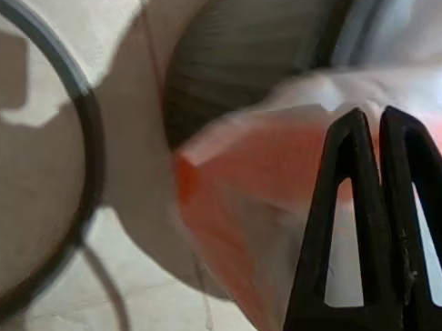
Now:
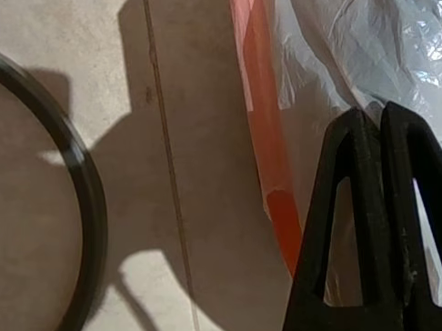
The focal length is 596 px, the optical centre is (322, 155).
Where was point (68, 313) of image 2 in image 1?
[75, 219]
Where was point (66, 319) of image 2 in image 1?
[74, 224]
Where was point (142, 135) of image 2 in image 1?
[132, 58]
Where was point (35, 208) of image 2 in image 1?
[39, 127]
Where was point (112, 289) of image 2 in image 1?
[113, 198]
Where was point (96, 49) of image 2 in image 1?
out of view
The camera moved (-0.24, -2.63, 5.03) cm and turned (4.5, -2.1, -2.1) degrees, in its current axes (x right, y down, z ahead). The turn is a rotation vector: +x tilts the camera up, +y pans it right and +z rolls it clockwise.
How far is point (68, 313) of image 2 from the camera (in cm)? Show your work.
Match in image 1: (75, 219)
Lens distortion: small
Corrected for the turn = (75, 219) rotated by (-4.5, 2.1, 2.1) degrees = (95, 257)
Disparity in y = 257 - 313 = -56 px
Pixels from centre = 257 - 155 = 102 px
Depth = (focal length * move down - pixels from centre * move ahead) / disparity = (596 * (-2.63) - 102 * 5.03) / (-56) = (-1567.48 - 513.06) / (-56) = -2080.54 / (-56) = 37.2 cm
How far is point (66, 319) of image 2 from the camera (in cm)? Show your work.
Match in image 1: (74, 224)
Lens distortion: small
Corrected for the turn = (74, 224) rotated by (-4.5, 2.1, 2.1) degrees = (93, 262)
Disparity in y = 262 - 319 = -57 px
Pixels from centre = 262 - 155 = 107 px
Depth = (focal length * move down - pixels from centre * move ahead) / disparity = (596 * (-2.63) - 107 * 5.03) / (-57) = (-1567.48 - 538.21) / (-57) = -2105.69 / (-57) = 36.9 cm
